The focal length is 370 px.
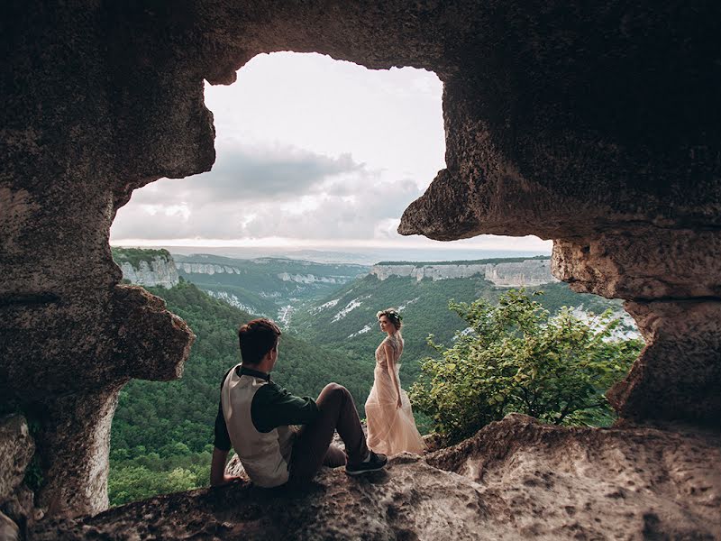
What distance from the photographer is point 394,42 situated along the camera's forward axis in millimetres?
2832

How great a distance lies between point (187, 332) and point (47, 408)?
0.99 metres

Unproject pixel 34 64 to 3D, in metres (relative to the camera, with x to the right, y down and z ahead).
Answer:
(-2.20, -1.39, 2.49)

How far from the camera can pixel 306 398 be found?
2.30 meters

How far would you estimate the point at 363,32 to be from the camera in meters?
2.77

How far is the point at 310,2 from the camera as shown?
265cm

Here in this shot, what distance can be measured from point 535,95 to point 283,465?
10.2ft

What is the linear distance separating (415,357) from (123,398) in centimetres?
1767

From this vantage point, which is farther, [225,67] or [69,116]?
[225,67]

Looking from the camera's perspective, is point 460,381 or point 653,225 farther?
point 460,381

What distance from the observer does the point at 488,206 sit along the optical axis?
9.42 feet

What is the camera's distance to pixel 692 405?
2746mm

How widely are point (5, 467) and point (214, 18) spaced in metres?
3.25

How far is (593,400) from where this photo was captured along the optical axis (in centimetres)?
443

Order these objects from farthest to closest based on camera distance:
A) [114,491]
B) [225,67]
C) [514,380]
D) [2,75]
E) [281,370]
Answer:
[281,370] → [114,491] → [514,380] → [225,67] → [2,75]

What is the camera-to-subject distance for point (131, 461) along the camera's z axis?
36.9 ft

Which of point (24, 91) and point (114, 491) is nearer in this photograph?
point (24, 91)

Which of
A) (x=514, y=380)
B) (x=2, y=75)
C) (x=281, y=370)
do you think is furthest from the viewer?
(x=281, y=370)

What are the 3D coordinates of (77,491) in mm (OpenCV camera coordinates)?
(-1983, 1551, 2583)

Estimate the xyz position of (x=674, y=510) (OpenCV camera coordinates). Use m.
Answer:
(1.78, 1.37, 2.09)

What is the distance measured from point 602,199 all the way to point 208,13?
3.24m

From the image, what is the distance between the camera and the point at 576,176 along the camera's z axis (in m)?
2.72

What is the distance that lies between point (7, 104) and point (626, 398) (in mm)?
4906
